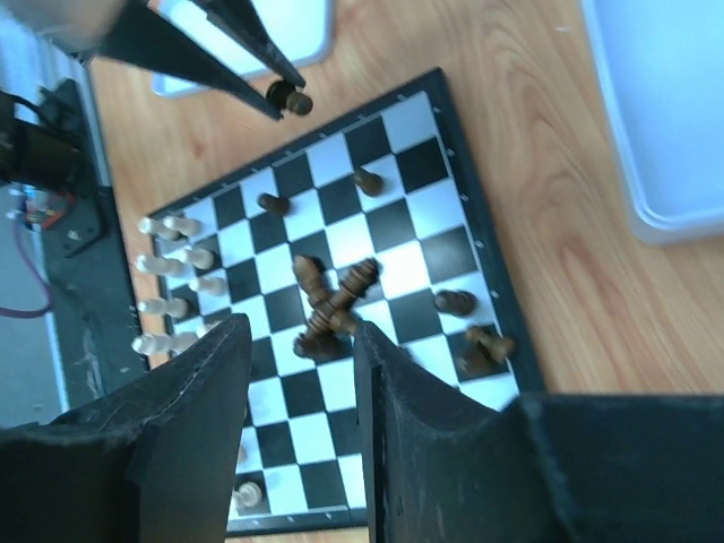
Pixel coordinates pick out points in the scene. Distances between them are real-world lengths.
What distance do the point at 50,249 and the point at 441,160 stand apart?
1.436 ft

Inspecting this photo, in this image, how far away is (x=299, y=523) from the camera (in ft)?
1.12

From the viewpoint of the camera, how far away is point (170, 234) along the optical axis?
404 mm

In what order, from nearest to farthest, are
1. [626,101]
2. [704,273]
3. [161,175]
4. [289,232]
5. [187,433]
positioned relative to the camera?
[187,433] → [704,273] → [626,101] → [289,232] → [161,175]

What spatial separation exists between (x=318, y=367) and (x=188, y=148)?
244 mm

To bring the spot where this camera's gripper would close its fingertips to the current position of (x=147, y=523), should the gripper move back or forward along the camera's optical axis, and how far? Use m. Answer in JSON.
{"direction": "back", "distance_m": 0.086}

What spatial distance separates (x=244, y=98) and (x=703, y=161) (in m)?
0.25

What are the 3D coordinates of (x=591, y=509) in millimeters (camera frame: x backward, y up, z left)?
(-31, -15, -14)

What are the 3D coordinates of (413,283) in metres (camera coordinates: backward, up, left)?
(-0.322, -0.008, -0.033)

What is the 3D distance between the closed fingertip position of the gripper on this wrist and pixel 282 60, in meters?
0.14

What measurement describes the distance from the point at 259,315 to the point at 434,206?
0.507 feet

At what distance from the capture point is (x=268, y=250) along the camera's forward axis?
1.218 feet

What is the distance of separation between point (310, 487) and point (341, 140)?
9.77 inches

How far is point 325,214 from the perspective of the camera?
0.35 meters

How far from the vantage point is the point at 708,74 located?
0.28 m

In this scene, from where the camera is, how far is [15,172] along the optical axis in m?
0.44

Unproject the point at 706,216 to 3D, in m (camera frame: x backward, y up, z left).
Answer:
(-0.223, 0.024, -0.149)

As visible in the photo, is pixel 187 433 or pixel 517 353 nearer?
pixel 187 433

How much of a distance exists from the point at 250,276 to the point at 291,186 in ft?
0.25

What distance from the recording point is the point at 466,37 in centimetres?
33.9

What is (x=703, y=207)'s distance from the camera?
0.28m

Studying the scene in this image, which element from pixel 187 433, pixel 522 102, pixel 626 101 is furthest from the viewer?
pixel 522 102

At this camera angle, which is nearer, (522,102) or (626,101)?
(626,101)

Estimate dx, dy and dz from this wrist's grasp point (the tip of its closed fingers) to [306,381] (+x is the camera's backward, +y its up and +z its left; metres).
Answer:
(-0.199, -0.062, 0.022)

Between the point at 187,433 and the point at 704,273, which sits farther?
the point at 704,273

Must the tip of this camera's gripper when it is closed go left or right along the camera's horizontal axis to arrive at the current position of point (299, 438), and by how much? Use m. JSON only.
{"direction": "left", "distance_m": 0.026}

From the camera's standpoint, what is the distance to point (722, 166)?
0.27 m
